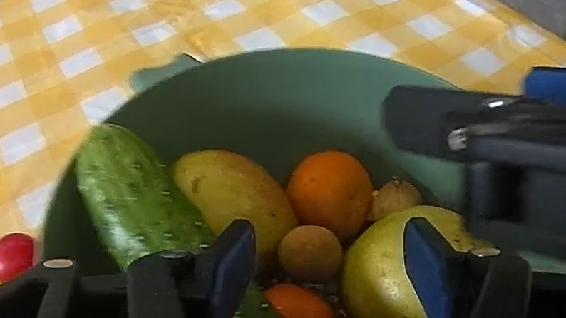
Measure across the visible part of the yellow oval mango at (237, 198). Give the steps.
Real size ~ 5.5 cm
Opposite edges: (187, 154), (282, 238)
Size in pixels = sqrt((282 - 187)**2 + (238 - 154)**2) = 127 px
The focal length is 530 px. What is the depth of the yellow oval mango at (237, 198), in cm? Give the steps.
Distance = focal length * real size / size in pixels = 530 * 5.5 / 127 = 23.0 cm
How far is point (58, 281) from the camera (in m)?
0.08
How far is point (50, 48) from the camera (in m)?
0.38
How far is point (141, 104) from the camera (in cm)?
22.2
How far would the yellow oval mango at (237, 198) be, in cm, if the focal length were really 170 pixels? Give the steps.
Distance = focal length * real size / size in pixels = 170 * 5.5 / 127 = 7.4 cm
